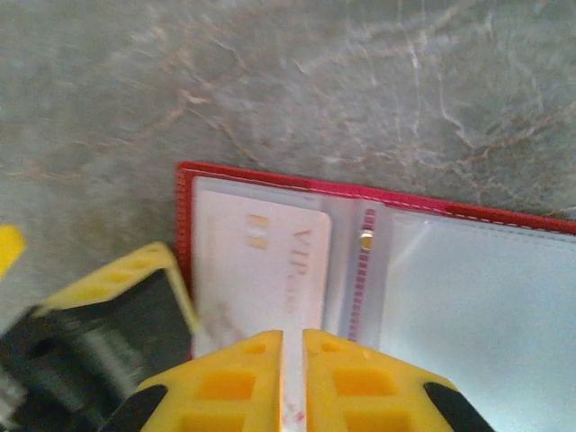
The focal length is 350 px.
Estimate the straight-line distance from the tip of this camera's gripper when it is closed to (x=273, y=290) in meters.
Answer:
0.037

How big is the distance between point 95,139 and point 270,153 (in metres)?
0.098

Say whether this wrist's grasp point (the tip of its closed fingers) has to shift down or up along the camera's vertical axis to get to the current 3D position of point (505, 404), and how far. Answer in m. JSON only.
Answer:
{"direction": "down", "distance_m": 0.021}

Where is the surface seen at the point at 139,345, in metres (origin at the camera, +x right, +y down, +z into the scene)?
(-0.047, 0.041, 0.109)

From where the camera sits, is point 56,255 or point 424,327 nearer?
point 424,327

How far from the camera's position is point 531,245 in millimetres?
92

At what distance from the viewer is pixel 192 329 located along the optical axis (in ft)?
0.457

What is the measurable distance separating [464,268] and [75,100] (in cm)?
18.6

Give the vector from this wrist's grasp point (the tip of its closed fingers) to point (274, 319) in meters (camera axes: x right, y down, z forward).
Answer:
(-0.007, 0.004, 0.037)

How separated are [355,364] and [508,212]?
0.059m

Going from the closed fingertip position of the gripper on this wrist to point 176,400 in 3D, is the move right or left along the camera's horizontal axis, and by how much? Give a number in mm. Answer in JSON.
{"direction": "left", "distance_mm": 20}

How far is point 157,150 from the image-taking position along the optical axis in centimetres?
15.0

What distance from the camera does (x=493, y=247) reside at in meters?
0.096

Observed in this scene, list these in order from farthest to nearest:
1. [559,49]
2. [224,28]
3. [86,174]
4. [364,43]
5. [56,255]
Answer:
[56,255]
[86,174]
[224,28]
[364,43]
[559,49]

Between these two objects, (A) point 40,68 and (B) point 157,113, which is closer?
(B) point 157,113

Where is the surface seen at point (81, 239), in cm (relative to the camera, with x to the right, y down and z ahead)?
(-11.4, 1.4, 18.9)

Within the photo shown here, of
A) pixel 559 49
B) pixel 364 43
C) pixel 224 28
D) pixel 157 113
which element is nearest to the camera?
pixel 559 49

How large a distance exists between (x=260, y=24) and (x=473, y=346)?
0.401ft

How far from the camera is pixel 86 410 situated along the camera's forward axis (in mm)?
96

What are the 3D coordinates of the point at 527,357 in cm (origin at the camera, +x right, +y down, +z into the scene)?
(6.6, 4.0, 9.7)

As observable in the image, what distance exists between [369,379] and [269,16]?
4.37 inches

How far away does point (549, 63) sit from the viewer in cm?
8.4

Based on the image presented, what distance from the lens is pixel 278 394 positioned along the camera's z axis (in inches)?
2.48

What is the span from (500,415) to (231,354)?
84 mm

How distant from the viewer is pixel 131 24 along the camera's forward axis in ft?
0.476

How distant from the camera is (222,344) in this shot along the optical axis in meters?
0.142
